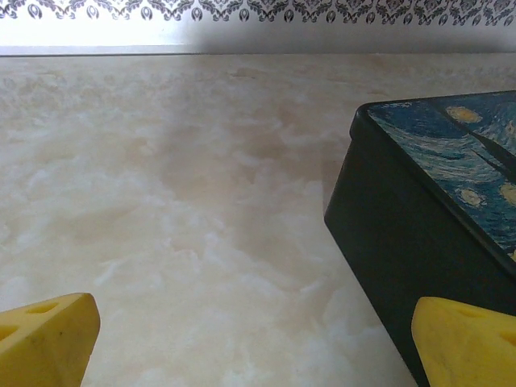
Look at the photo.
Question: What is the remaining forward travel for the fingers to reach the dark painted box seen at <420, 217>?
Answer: 4.7 cm

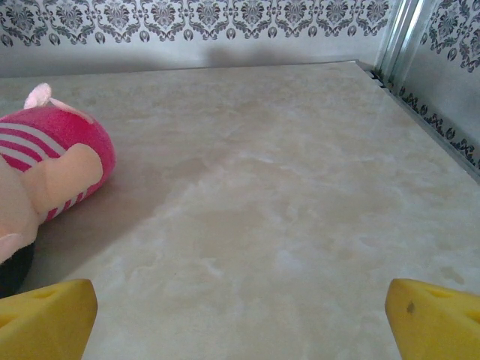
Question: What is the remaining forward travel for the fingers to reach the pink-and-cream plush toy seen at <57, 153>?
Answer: 11.1 cm

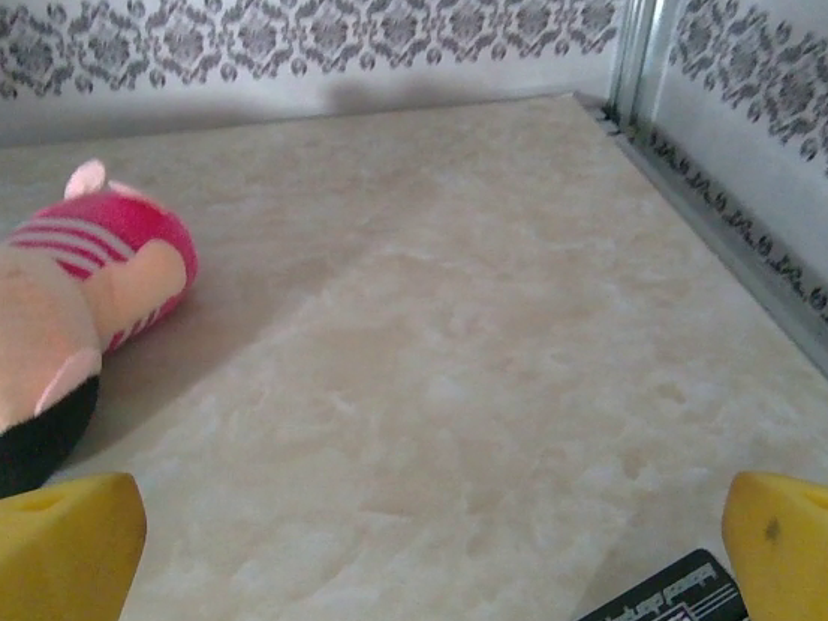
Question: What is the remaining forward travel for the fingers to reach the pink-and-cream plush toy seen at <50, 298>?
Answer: 13.8 cm

